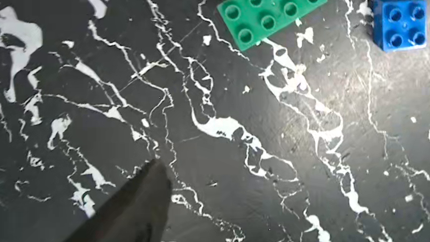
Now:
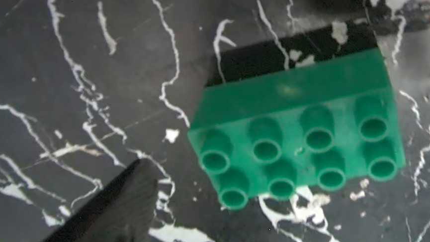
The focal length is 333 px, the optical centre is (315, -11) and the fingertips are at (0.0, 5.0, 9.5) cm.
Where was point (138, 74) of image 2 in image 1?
[186, 2]
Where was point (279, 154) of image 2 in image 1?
[263, 1]
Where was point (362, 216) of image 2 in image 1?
[329, 75]
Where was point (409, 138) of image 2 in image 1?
[335, 5]
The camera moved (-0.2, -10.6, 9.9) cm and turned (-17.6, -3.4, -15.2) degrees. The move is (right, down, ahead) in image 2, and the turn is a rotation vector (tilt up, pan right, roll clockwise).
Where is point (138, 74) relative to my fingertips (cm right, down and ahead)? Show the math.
In image 1: (186, 2)
Lens distortion: small
Corrected for the turn = (186, 2) rotated by (17.6, 3.4, 15.2) degrees = (217, -134)
Shift in y = -134 - 74 = -208 px
Pixels from centre = -134 - (-11) = -123 px
Depth = (focal length · move down - pixels from centre · move ahead) / shift = (333 · (-10.6) - (-123) · 9.9) / (-208) = (-3529.8 - (-1217.7)) / (-208) = -2312.1 / (-208) = 11.1 cm
Right of the camera = (x - centre x) · depth / focal length = (138 - 315) · 11.1 / 333 = -5.9 cm
Down from the camera = (y - centre y) · depth / focal length = (74 - (-11)) · 11.1 / 333 = 2.8 cm
Offset = (right, down, depth) - fingertips = (-5.9, 2.8, 11.1) - (0.0, 5.0, 9.5) = (-5.9, -2.2, 1.6) cm
Between the fingers? no
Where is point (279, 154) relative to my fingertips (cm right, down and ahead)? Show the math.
In image 1: (263, 1)
Lens distortion: small
Corrected for the turn = (263, 1) rotated by (17.6, 3.4, 15.2) degrees = (294, -114)
Shift in y = -114 - 154 = -268 px
Pixels from centre = -114 - (-11) = -103 px
Depth = (focal length · move down - pixels from centre · move ahead) / shift = (333 · (-10.6) - (-103) · 9.9) / (-268) = (-3529.8 - (-1019.7)) / (-268) = -2510.1 / (-268) = 9.4 cm
Right of the camera ≈ -1.0 cm
Down from the camera ≈ 4.3 cm
Offset = (right, down, depth) - fingertips = (-1.0, 4.3, 9.4) - (0.0, 5.0, 9.5) = (-1.0, -0.7, -0.1) cm
Between the fingers? yes
